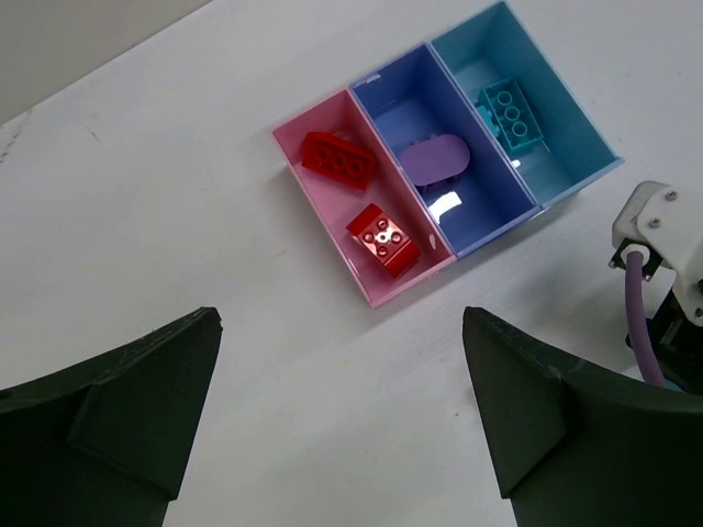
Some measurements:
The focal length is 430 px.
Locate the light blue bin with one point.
(555,143)

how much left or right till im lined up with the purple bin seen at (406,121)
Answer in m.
right: 0.057

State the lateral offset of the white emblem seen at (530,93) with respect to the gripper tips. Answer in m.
white emblem not visible

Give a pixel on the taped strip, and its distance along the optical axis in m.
not in the image

